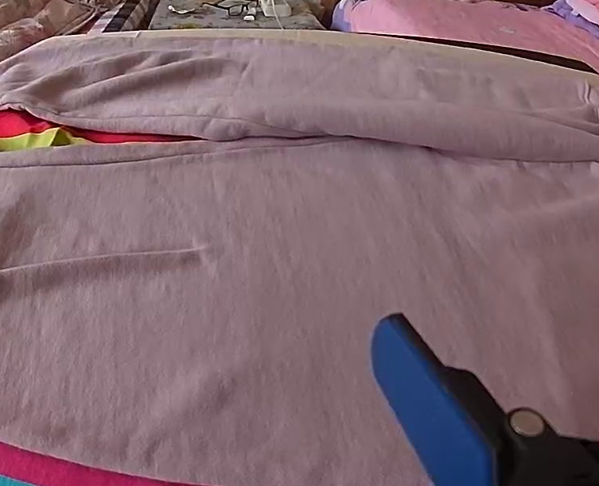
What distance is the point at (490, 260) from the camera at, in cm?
29.5
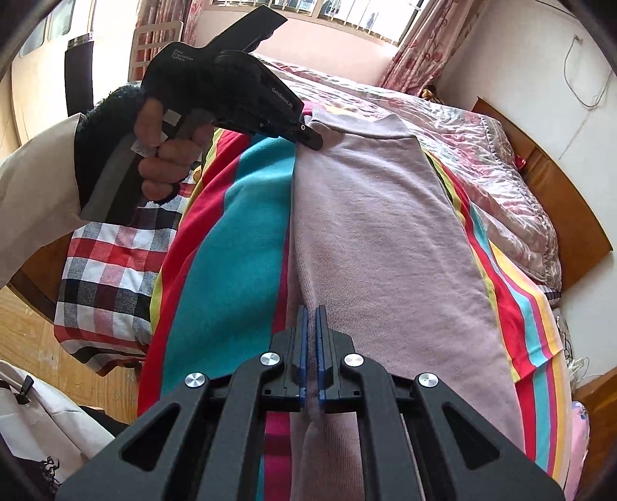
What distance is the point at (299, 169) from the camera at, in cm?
20.9
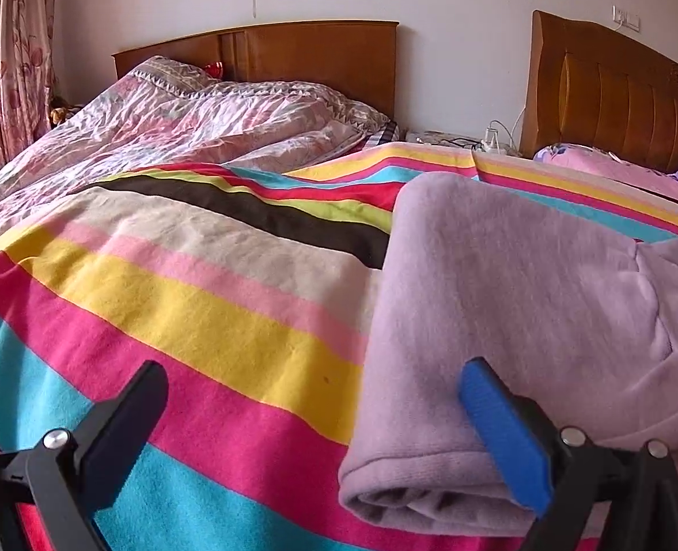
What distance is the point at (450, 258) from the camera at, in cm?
17.4
